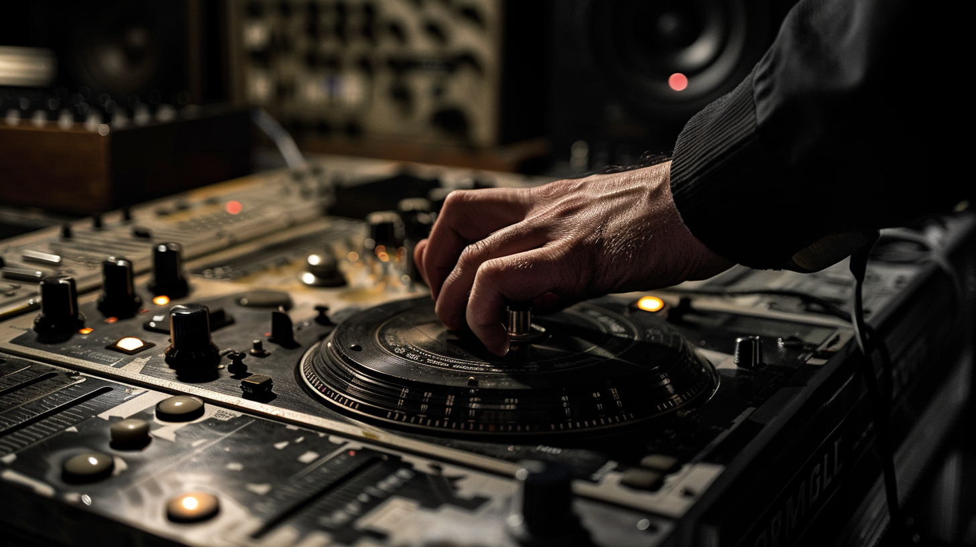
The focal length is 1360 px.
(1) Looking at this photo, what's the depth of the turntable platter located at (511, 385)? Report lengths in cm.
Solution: 71.8cm
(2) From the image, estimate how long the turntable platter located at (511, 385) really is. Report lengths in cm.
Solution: 22.8cm
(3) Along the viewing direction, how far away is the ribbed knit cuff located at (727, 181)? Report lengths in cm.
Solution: 73.7cm
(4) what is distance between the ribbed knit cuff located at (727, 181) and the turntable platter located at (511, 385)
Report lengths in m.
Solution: 0.161m
